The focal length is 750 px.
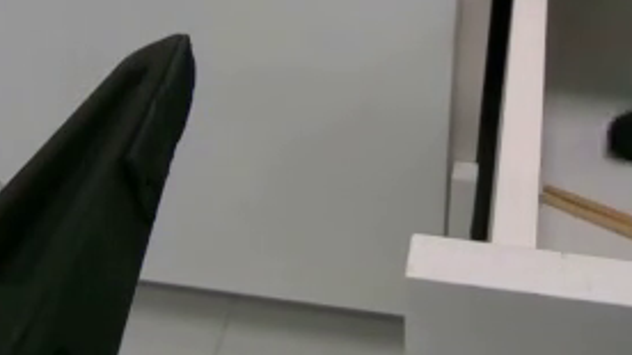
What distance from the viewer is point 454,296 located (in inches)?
10.38

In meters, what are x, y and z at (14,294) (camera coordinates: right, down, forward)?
(-0.031, 0.012, 0.085)

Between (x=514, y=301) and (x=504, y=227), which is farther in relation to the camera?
(x=504, y=227)

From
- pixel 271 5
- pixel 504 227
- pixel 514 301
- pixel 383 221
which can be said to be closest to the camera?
pixel 514 301

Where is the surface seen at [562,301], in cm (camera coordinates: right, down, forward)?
(8.4, 4.2, 25.2)

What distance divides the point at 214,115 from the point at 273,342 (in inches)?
11.68

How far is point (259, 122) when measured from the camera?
0.546m

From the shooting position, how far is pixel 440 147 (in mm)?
521

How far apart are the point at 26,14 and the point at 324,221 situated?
0.260m

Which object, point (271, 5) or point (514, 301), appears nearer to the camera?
point (514, 301)

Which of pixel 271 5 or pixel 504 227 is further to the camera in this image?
pixel 271 5

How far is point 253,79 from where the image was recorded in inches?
20.30

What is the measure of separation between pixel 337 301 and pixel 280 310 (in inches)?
4.18

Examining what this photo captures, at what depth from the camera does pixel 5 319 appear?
0.082 m

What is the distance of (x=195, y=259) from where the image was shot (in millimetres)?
699

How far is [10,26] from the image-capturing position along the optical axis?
20.91 inches

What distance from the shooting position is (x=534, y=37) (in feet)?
1.249

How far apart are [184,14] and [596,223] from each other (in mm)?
293

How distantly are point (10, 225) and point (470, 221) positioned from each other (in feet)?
1.621

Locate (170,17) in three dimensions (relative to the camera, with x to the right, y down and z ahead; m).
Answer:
(-0.091, -0.102, 0.490)

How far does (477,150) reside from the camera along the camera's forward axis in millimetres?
518

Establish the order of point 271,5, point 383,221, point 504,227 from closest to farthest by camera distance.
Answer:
point 504,227, point 271,5, point 383,221

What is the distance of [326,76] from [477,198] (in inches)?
5.60
